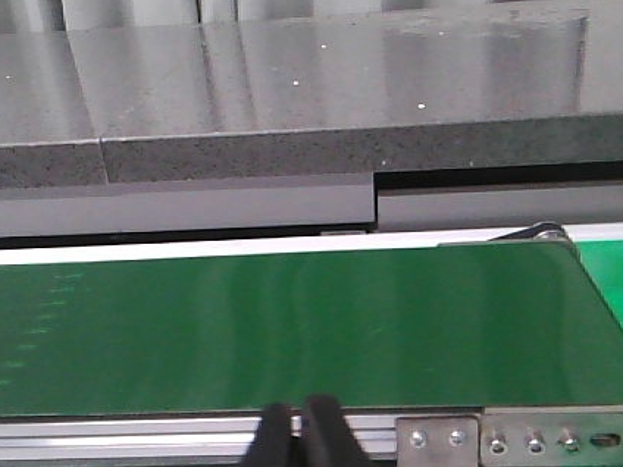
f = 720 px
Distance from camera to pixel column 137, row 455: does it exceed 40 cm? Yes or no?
No
